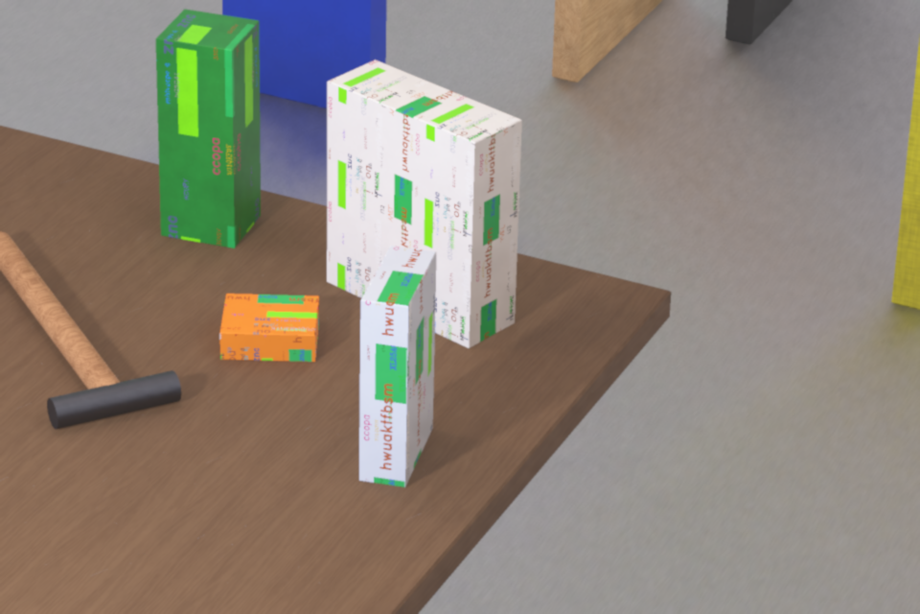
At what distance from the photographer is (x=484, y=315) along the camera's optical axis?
8.983ft

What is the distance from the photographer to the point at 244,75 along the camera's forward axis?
283.0cm

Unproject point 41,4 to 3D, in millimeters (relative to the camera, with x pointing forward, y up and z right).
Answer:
(5504, 532, -736)

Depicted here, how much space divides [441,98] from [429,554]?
450 millimetres

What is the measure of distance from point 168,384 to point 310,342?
14.0 cm

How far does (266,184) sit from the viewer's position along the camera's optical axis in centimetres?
493.1

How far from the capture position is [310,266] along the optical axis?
112.62 inches

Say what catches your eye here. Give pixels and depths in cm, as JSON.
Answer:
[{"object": "box", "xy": [425, 193], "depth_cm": 270.3}]

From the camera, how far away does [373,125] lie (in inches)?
106.92

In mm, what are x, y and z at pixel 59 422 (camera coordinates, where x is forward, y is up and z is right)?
(2595, -96, -332)

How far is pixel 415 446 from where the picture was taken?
100.81 inches

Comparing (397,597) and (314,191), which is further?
(314,191)

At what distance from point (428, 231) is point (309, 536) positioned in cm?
35.6

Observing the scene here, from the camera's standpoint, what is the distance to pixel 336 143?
2.76 m

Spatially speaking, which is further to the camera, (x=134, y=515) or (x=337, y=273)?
(x=337, y=273)

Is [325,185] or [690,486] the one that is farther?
[325,185]

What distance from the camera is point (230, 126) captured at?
2.82 m

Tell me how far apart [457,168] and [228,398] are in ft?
0.91
